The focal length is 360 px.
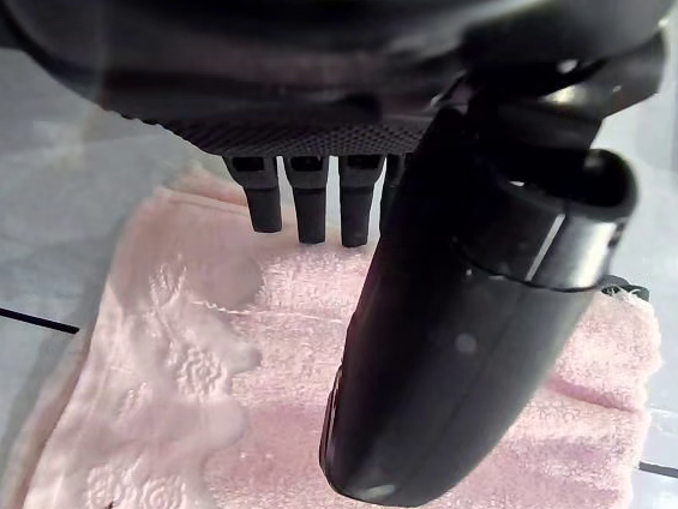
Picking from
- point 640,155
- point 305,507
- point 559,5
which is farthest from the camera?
point 640,155

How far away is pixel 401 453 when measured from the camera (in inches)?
2.55

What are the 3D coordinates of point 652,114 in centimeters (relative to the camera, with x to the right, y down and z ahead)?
(24.2, -10.8, 26.9)

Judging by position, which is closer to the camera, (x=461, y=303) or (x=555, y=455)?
(x=461, y=303)

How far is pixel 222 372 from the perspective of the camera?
8.36 inches

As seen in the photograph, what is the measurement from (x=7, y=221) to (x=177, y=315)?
0.184 m

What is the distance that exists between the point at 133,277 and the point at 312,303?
0.422 ft

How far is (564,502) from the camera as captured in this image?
0.571 ft

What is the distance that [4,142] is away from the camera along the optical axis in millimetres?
313

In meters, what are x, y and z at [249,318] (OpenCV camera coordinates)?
(-0.052, 0.038, 0.216)

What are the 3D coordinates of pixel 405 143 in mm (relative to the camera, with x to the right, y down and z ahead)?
(14, -23, 76)

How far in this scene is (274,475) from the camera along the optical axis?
0.614 ft

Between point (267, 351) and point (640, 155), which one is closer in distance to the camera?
point (267, 351)

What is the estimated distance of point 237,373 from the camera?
0.210m

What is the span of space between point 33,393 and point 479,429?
326mm

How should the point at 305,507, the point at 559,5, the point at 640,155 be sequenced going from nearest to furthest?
the point at 559,5, the point at 305,507, the point at 640,155

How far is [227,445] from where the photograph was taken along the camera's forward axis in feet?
0.658

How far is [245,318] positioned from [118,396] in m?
0.091

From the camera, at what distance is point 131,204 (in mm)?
290

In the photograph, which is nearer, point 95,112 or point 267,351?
point 267,351

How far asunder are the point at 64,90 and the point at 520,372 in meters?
0.394

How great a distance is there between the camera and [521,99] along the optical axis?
4.8 centimetres

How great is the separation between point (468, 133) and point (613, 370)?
0.201 meters
